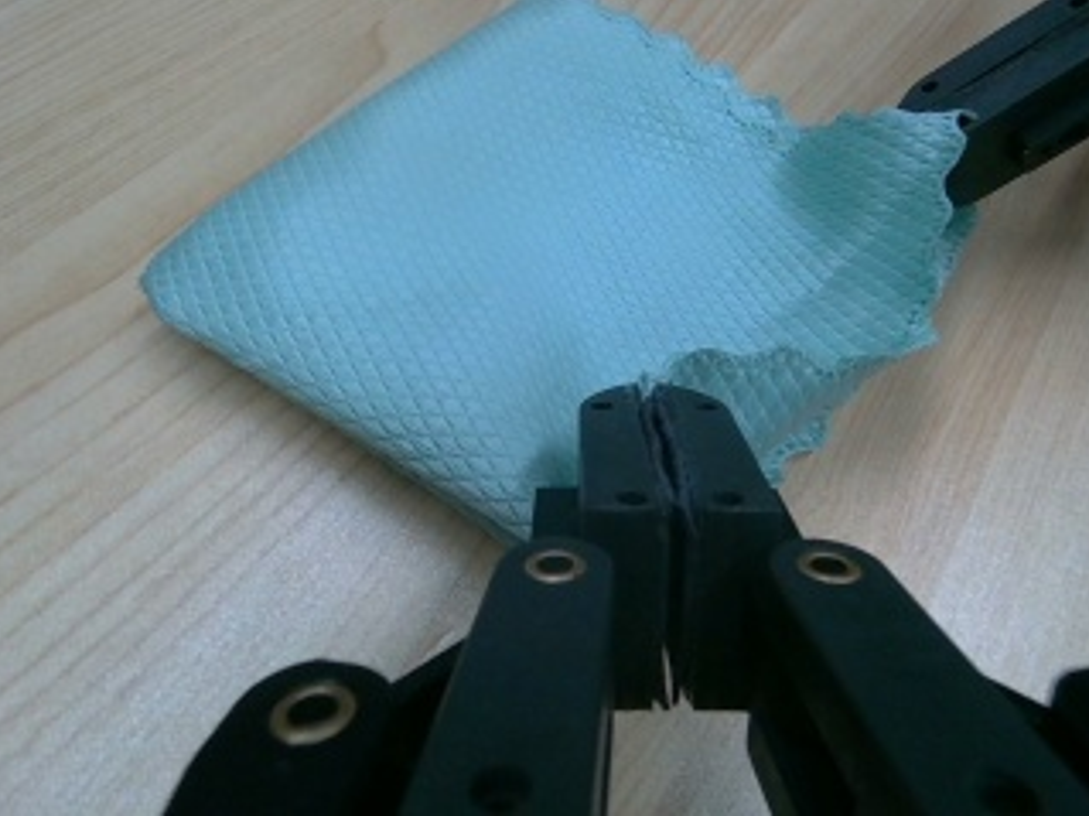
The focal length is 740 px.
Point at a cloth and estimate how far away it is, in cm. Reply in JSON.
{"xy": [564, 227], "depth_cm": 14.4}
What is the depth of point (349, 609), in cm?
11.4
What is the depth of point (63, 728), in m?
0.103
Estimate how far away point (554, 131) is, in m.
0.157
